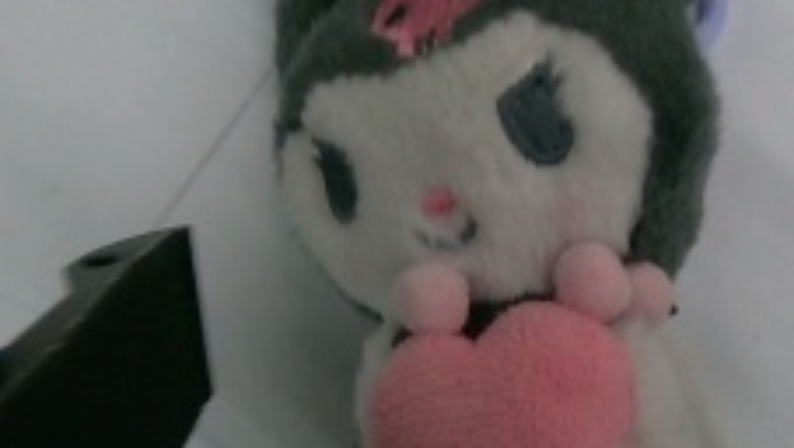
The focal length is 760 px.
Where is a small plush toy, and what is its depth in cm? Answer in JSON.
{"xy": [498, 120], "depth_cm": 9.0}
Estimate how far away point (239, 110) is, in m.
0.147
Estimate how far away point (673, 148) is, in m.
0.093
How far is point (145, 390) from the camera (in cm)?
7.9
